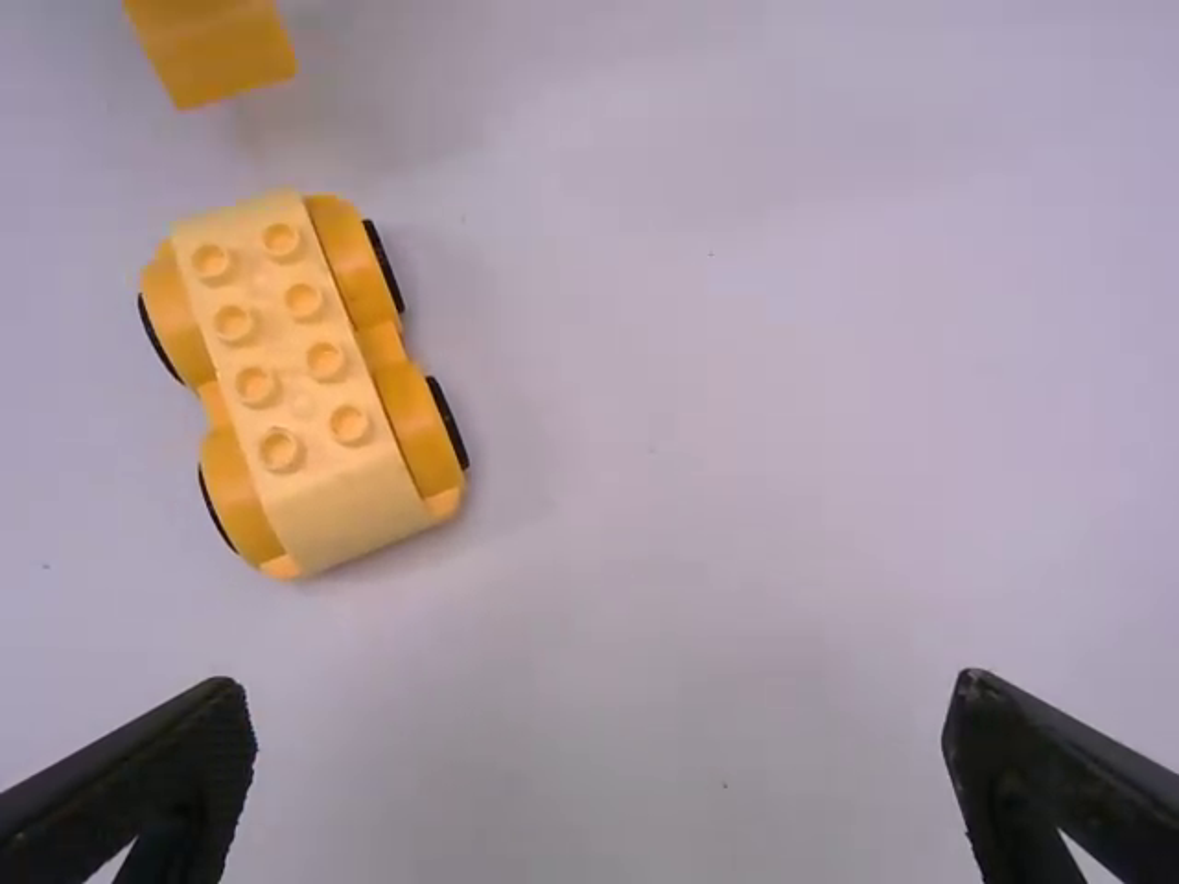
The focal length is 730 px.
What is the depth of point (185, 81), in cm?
17.9
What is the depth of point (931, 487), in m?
0.221
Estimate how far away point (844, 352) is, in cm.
22.7
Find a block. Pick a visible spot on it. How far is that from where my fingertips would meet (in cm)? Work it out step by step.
Where the fingertips would meet: pixel (597, 715), depth ≈ 9.5 cm
Block: pixel (334, 455), depth ≈ 16.2 cm
Ahead = object depth - fingertip depth = 16.2 - 9.5 = 6.7 cm
Right of the fingertips ≈ -5.8 cm
Down from the fingertips ≈ -3.4 cm
Total distance = √(ahead² + right² + down²) = √(6.7² + (-5.8)² + (-3.4)²) = 9.5 cm
